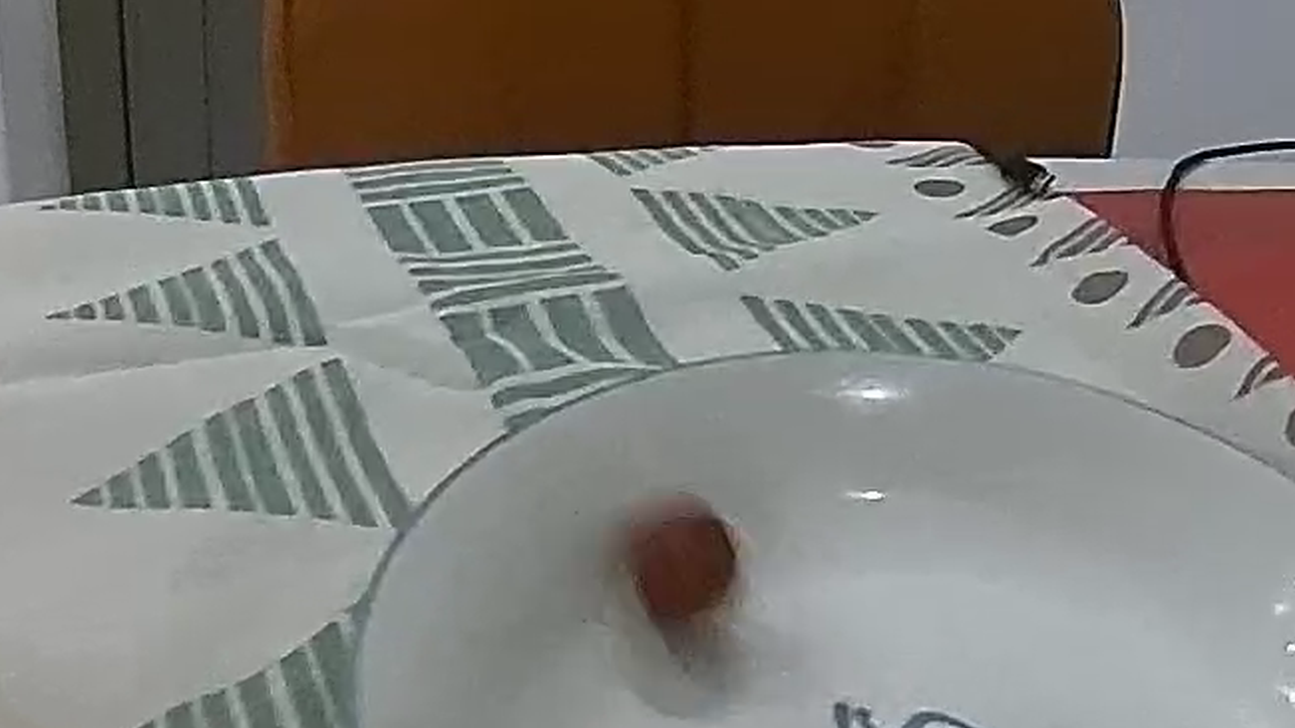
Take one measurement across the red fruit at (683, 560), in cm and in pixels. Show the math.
Physical size ≈ 2.5 cm
Opposite edges: (660, 503), (707, 617)
Size in the image = √((707 - 660)² + (617 - 503)²) = 123 px
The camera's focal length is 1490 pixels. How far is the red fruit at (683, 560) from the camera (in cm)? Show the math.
Distance from the camera = focal length · physical size / size in the image = 1490 · 2.5 / 123 = 30.3 cm
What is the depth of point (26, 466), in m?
0.325
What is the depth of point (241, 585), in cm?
29.6
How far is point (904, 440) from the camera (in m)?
0.323
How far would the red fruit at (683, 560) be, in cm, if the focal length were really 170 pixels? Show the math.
Distance from the camera = focal length · physical size / size in the image = 170 · 2.5 / 123 = 3.5 cm
